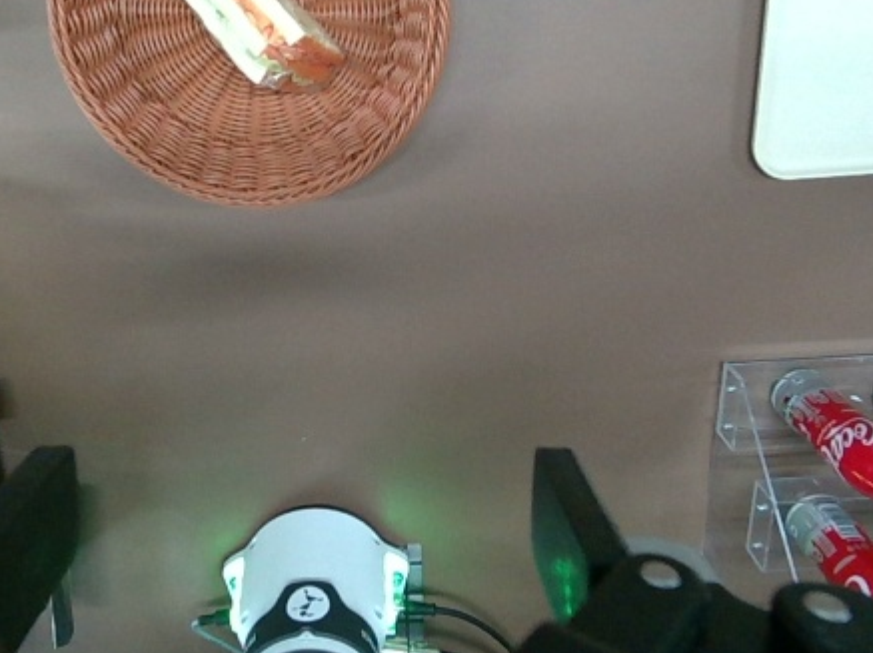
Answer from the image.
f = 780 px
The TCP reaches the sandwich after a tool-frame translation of 65mm to the left, 130mm up and 381mm forward.
